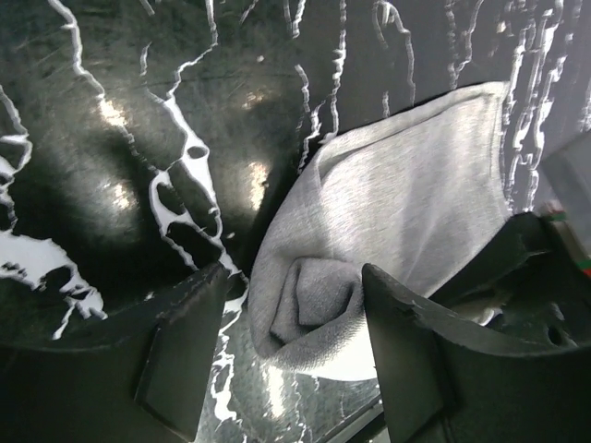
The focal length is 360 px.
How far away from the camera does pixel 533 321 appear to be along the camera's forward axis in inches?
6.09

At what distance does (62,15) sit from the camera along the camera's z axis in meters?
0.097

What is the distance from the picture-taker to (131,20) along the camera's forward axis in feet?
0.353

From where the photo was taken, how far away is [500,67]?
24.8 centimetres

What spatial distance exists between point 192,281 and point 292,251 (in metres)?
0.055

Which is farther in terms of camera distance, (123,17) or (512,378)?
(123,17)

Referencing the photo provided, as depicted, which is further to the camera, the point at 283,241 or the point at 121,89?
the point at 283,241

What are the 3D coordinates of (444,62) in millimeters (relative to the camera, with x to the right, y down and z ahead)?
(86, -95, 208)

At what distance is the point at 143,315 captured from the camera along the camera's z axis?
0.289 feet

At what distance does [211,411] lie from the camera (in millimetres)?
173

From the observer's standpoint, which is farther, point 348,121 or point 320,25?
point 348,121

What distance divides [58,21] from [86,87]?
0.017 meters

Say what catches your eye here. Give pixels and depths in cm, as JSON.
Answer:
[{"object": "napkin", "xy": [397, 202], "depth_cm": 20.8}]

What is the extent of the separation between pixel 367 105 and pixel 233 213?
87 millimetres

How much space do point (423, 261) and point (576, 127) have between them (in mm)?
290

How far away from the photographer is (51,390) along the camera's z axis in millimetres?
49

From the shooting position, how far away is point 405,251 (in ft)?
0.745

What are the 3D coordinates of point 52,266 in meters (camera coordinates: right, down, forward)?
(-0.078, 0.013, 0.113)
